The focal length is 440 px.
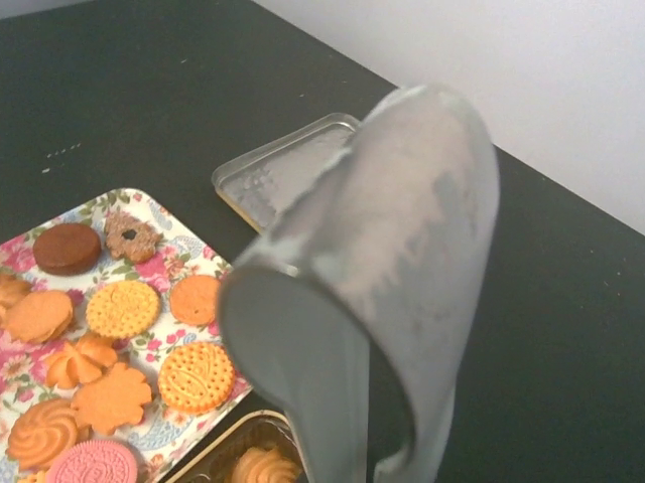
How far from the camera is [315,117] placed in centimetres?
51.5

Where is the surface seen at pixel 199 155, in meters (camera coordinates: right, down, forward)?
(-0.123, -0.087, 0.450)

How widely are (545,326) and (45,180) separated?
1.507ft

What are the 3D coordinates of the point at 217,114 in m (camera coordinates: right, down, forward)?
(-0.116, -0.142, 0.495)

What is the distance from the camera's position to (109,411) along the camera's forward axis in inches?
10.74

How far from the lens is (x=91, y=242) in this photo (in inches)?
13.56

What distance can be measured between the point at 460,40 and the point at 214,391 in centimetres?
47.0

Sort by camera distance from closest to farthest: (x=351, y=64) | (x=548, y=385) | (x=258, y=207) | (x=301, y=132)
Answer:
(x=548, y=385) < (x=258, y=207) < (x=301, y=132) < (x=351, y=64)

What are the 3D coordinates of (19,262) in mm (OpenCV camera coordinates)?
(-227, 16, 346)

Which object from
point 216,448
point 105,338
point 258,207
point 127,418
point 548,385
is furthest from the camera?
point 258,207

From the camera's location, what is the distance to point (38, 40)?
54.3 cm

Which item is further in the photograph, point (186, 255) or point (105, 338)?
point (186, 255)

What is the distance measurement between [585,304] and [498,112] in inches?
10.25

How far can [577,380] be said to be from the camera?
0.336 m

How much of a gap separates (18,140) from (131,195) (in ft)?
0.464

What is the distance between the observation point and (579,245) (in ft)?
1.430

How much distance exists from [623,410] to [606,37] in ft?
1.142

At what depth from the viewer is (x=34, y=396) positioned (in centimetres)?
28.5

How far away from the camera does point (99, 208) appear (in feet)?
1.244

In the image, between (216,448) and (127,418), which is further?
(127,418)

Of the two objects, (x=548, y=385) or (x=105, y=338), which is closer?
(x=105, y=338)

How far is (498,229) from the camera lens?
1.432 feet

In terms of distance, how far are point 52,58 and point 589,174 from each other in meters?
0.634
